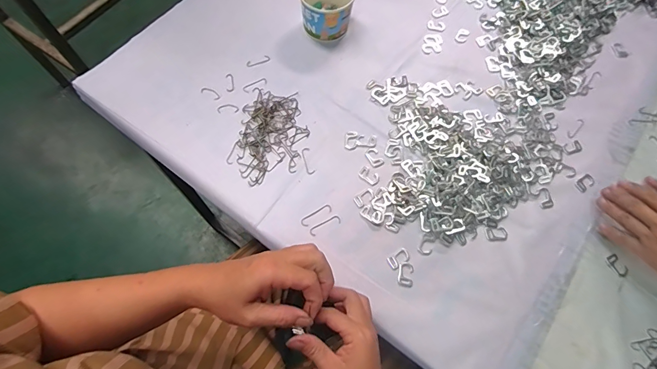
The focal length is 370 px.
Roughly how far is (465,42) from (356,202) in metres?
0.370

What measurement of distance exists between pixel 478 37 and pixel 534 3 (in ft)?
0.390

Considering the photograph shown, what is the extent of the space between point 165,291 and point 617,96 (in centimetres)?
74.4

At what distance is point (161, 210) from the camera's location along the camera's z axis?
52.29 inches

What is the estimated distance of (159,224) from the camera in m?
1.315

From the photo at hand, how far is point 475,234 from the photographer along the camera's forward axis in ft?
1.701

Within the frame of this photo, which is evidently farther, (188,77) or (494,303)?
(188,77)

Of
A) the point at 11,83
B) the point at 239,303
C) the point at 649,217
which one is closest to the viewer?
the point at 239,303

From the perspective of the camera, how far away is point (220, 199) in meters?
0.524

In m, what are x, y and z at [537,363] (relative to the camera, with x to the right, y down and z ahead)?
(0.257, 0.220, 0.452)

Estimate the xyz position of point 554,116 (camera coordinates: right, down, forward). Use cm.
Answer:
(37.0, -11.1, 59.9)

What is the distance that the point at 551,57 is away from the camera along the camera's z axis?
24.53 inches

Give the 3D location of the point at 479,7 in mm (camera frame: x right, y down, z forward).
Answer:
(285, -334, 693)

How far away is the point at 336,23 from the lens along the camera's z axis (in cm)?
60.0

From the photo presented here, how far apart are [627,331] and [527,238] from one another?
16.0 centimetres

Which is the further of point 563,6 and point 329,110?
point 563,6

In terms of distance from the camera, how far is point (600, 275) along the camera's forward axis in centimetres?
50.1

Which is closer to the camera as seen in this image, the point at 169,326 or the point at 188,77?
the point at 169,326

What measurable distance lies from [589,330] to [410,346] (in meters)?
0.233

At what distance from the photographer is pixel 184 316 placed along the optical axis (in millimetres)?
514

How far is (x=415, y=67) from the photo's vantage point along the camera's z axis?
626 millimetres

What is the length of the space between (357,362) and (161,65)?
21.48 inches

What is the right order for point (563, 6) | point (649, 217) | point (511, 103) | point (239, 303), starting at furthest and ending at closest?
point (563, 6)
point (511, 103)
point (649, 217)
point (239, 303)
